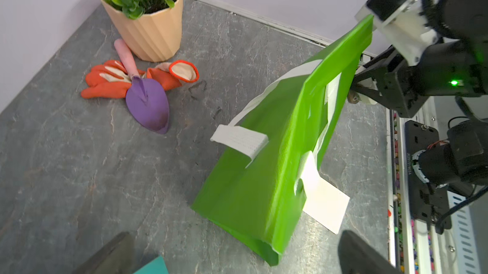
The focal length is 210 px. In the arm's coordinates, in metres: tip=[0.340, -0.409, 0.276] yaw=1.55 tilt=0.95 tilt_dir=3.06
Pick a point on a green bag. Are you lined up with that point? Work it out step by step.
Green bag: pixel (252, 188)
Where the gripper would land if it went straight down: (216, 241)
Gap right in the picture ~ 0.021 m
Gap up in the picture ~ 0.035 m
Picture right, in the arm's axes = (cos(yaw), sin(yaw)) = (cos(1.55), sin(1.55)) = (0.021, 1.000)
Picture up, in the arm's axes = (-sin(yaw), cos(yaw)) = (-1.000, 0.021)
Move = gap right * picture right + gap up * picture up = 0.021 * (0.021, 1.000) + 0.035 * (-1.000, 0.021) = (-0.035, 0.022) m
New position = tip + move = (0.340, -0.409) + (-0.035, 0.022) = (0.305, -0.387) m
Distance to move = sqrt((-0.035)**2 + 0.022**2) = 0.041 m
Lined up (within 0.02 m)? 0.041 >= 0.02, so no
